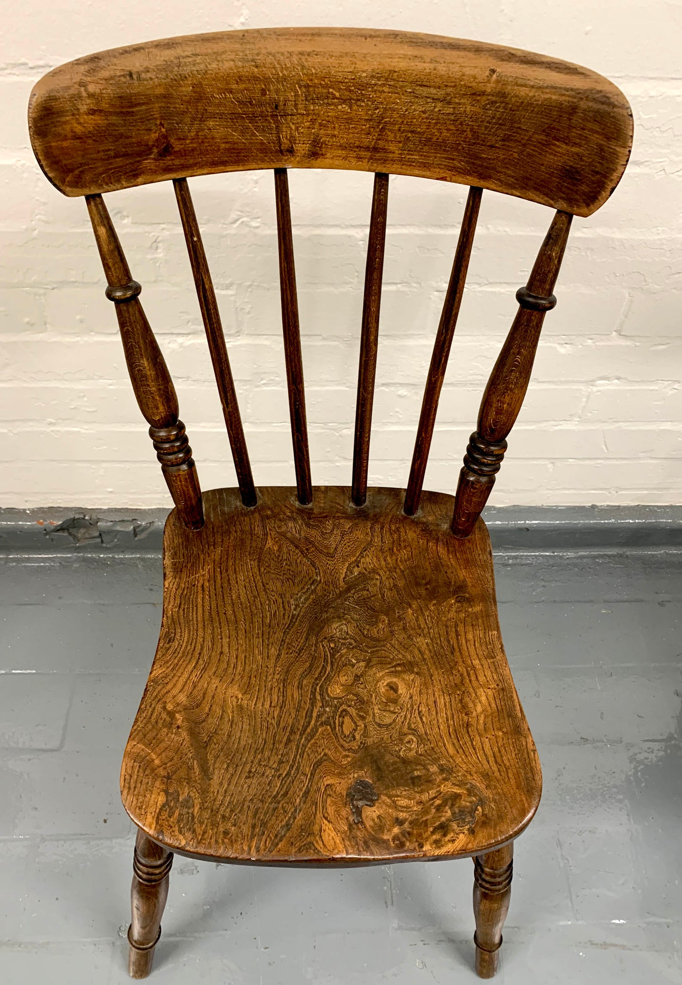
How far is the curved top rail at pixel (334, 111) from the chair leg at pixel (146, 903)? Reply in plain English.
Answer: Close to 719 mm.
What's the z-distance of the curved top rail from the camera? Reply in plain English.
Answer: I'd estimate 959 mm.
Please report the distance between the lens and the chair leg at pixel (146, 903). Reply in plain English.
Answer: That's 1100 mm.
What depth would a depth sensor at the camera report for point (262, 630)? Reply in plain English.
Answer: It's about 1059 mm away.
Estimate how far from the lens the turned stile at pixel (148, 369) is. Reply in plain English.
Answer: Roughly 1043 mm.
Hey, which is nearer the camera, point (394, 612) or point (324, 343)? Reply in plain English.
Answer: Point (394, 612) is nearer the lens.
Does the gap between the lens and the chair seat at pixel (328, 687) exceed 800 mm? (Y/N)
Answer: Y
How far away from the viewer does point (357, 117) sit? Reply in plain English.
Answer: Close to 960 mm.
